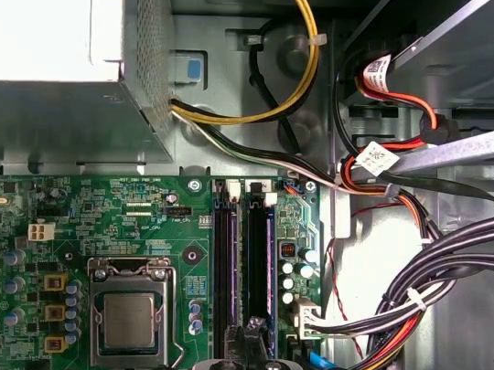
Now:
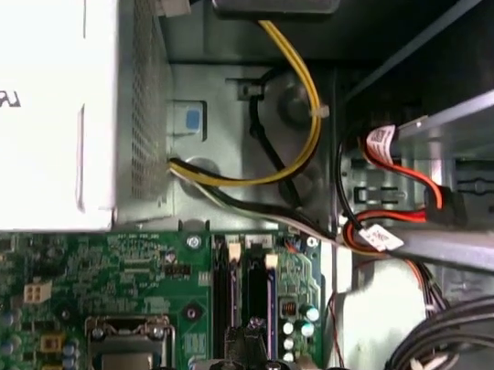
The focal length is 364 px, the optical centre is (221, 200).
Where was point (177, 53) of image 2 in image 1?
[180, 3]
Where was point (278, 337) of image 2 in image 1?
[278, 278]
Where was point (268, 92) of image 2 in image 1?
[267, 44]
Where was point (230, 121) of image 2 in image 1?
[230, 71]
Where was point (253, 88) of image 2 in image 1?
[253, 37]
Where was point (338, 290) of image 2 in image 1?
[337, 236]
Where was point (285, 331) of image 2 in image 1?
[285, 270]
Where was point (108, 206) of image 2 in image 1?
[117, 58]
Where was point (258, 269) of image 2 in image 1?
[258, 208]
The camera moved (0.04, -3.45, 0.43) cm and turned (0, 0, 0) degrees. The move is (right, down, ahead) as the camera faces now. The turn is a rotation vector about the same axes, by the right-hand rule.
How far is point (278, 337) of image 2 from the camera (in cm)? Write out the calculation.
Match in image 1: (278, 278)
Lens distortion: small
Without the rotation = (278, 278) rotated by (0, 0, 0) degrees = (278, 278)
Parallax in y = 278 − 337 = -59 px
Pixels from centre = 278 − 200 = 78 px
Depth = (focal length × move down − pixels from centre × move ahead) ÷ parallax = (364 × (-3.45) − 78 × 0.43) ÷ (-59) = (-1255.8 − 33.54) ÷ (-59) = -1289.34 ÷ (-59) = 21.9 cm
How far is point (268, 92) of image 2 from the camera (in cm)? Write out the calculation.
Match in image 1: (267, 44)
Lens distortion: small
Without the rotation = (267, 44) rotated by (0, 0, 0) degrees = (267, 44)
Parallax in y = 44 − 92 = -48 px
Pixels from centre = 44 − 200 = -156 px
Depth = (focal length × move down − pixels from centre × move ahead) ÷ parallax = (364 × (-3.45) − (-156) × 0.43) ÷ (-48) = (-1255.8 − (-67.08)) ÷ (-48) = -1188.72 ÷ (-48) = 24.8 cm
